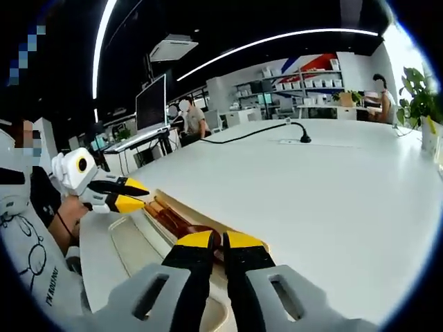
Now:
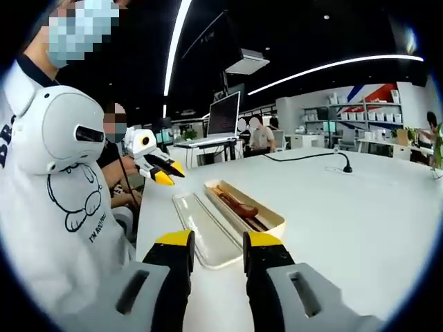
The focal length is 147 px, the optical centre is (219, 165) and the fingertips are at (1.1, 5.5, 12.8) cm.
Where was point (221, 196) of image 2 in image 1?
[160, 214]
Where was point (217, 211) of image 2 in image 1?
[158, 236]
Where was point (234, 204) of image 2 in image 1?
[182, 227]
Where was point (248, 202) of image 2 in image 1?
[194, 215]
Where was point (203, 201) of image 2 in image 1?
[140, 226]
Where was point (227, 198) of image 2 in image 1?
[169, 217]
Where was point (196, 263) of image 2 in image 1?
out of view
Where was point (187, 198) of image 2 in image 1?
[122, 225]
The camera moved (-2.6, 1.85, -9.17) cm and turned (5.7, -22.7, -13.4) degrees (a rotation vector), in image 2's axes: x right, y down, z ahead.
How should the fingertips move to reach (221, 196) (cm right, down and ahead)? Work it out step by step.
Same point in image 1: (160, 214)
Lens distortion: too large to triangulate
Estimated depth ≈ 31.3 cm
Right of the camera = (x − centre x) × depth / focal length = (221 − 219) × 31.3 / 147 = 0.4 cm
Down from the camera = (y − centre y) × depth / focal length = (196 − 165) × 31.3 / 147 = 6.6 cm
Offset = (right, down, depth) − fingertips = (0.4, 6.6, 31.3) − (1.1, 5.5, 12.8) = (-0.7, 1.1, 18.5) cm
Would closing now pinch that exact spot? no
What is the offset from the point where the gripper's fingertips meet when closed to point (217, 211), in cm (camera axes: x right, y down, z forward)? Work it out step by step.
Same point in image 1: (158, 236)
Lens distortion: too large to triangulate
Estimated depth ≈ 26.6 cm
Right of the camera ≈ -0.5 cm
Down from the camera ≈ 8.6 cm
Offset = (right, down, depth) − fingertips = (-0.5, 8.6, 26.6) − (1.1, 5.5, 12.8) = (-1.6, 3.1, 13.8) cm
Would closing now pinch that exact spot? no
